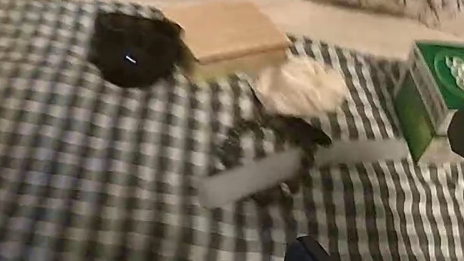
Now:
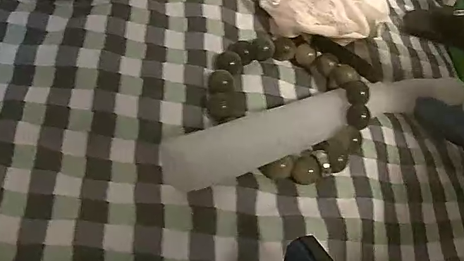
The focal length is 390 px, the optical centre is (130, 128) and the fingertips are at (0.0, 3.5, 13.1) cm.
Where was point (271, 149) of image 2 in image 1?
[257, 184]
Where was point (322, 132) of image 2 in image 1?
[287, 173]
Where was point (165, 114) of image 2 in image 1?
[196, 159]
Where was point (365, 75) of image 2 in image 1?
[316, 139]
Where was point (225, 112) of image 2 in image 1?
[231, 160]
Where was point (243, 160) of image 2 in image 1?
[241, 189]
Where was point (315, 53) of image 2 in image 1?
[287, 125]
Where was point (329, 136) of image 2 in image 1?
[292, 177]
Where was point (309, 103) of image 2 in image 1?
[282, 155]
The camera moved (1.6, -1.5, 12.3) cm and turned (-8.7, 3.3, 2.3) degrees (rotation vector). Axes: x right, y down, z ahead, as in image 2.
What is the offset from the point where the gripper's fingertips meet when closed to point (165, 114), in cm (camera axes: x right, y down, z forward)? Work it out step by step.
In image 1: (196, 159)
Lens distortion: too large to triangulate
Depth ≈ 15.6 cm
Right of the camera = (x - centre x) · depth / focal length = (165 - 130) · 15.6 / 390 = 1.4 cm
Down from the camera = (y - centre y) · depth / focal length = (114 - 128) · 15.6 / 390 = -0.6 cm
From the fingertips = (right, down, depth) - fingertips = (1.4, -0.6, 15.6) - (0.0, 3.5, 13.1) = (1.4, -4.1, 2.5) cm
Between the fingers? no
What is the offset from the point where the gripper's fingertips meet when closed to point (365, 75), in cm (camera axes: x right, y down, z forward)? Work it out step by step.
In image 1: (316, 139)
Lens distortion: too large to triangulate
Depth ≈ 16.4 cm
Right of the camera ≈ 11.4 cm
Down from the camera ≈ -2.6 cm
From the fingertips = (right, down, depth) - fingertips = (11.4, -2.6, 16.4) - (0.0, 3.5, 13.1) = (11.4, -6.1, 3.3) cm
Between the fingers? no
